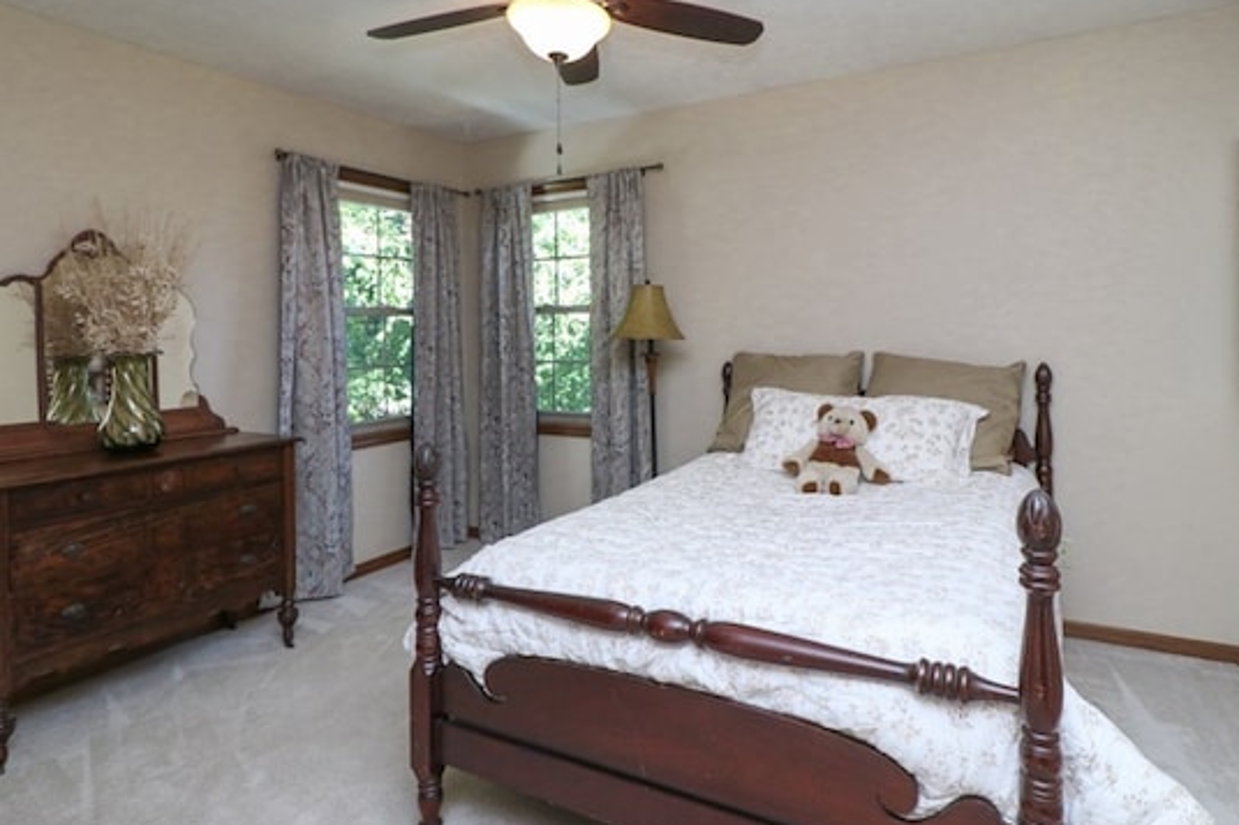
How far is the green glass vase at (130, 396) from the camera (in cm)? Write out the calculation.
Edge pixels: (130, 352), (130, 452)
Physical span ~ 38.5 cm
Apparent span = 452 - 352 = 100 px
Focal length ~ 800 px
Depth = focal length * physical span / apparent span = 800 * 38.5 / 100 = 308.0 cm
